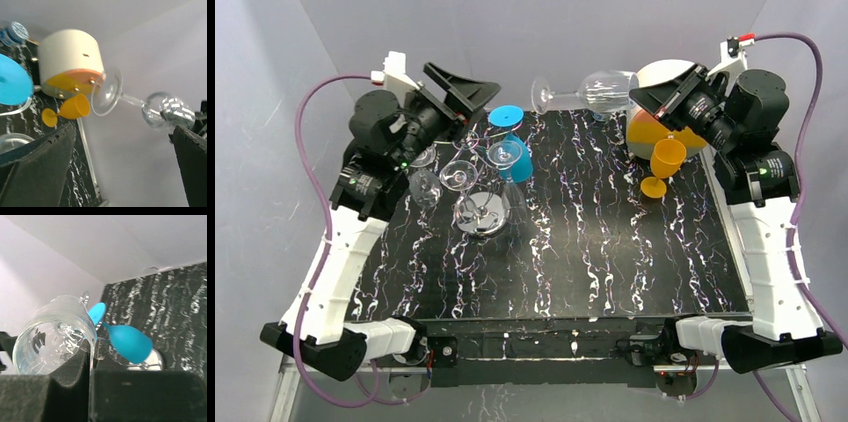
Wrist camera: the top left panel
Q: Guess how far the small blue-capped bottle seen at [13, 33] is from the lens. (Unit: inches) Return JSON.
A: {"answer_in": 24.3}
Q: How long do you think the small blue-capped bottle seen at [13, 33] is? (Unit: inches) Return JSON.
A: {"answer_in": 3.6}
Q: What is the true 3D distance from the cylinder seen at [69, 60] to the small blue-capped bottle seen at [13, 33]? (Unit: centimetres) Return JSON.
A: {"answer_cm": 21.0}
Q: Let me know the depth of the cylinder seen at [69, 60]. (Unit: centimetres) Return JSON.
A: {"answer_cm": 61.7}
